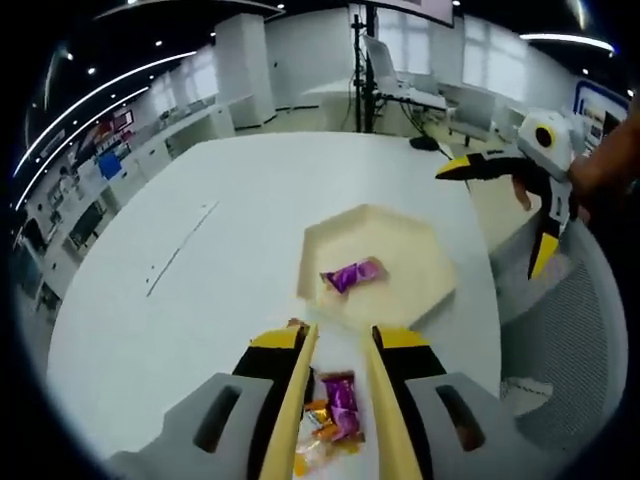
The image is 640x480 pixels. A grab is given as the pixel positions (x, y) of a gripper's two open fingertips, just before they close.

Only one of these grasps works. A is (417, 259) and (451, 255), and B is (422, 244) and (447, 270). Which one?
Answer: A

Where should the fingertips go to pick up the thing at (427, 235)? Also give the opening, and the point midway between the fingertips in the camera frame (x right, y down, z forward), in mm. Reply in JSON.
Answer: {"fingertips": [[418, 257], [449, 254]], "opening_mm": 54, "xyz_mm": [147, 28, 290]}

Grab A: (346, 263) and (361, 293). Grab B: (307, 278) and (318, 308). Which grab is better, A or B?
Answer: A

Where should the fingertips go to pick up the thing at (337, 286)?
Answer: [[348, 264], [363, 291]]

